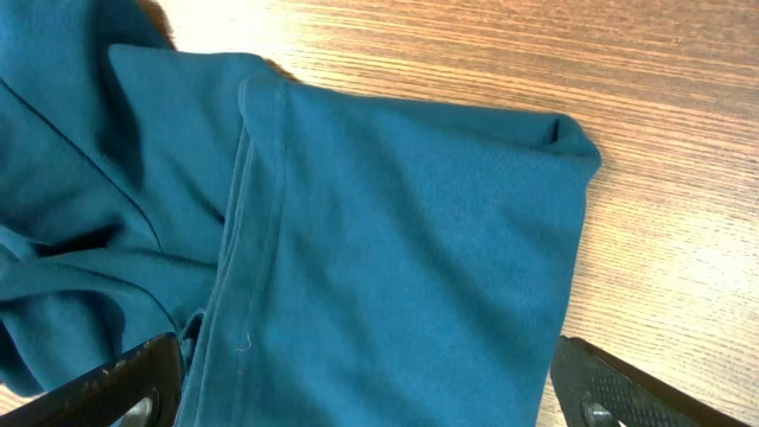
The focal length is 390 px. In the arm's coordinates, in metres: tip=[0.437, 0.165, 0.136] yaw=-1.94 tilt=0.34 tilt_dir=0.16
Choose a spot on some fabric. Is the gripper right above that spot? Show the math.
Fabric: at (314, 227)
Where the gripper would land: (413, 249)
Gap right in the picture ≈ -0.055 m
Gap up in the picture ≈ 0.010 m
Picture right, in the arm's axes = (cos(yaw), sin(yaw)) = (cos(-1.94), sin(-1.94)) = (-0.361, -0.933)
Picture up, in the arm's axes = (-sin(yaw), cos(yaw)) = (0.933, -0.361)
Move = gap right × picture right + gap up × picture up = -0.055 × (-0.361, -0.933) + 0.010 × (0.933, -0.361) = (0.029, 0.048) m
Goal = tip + move = (0.437, 0.165) + (0.029, 0.048) = (0.466, 0.213) m
Length of the move = √(0.029² + 0.048²) = 0.056 m
Lined up (within 0.02 m)? 0.056 ≥ 0.02, so no
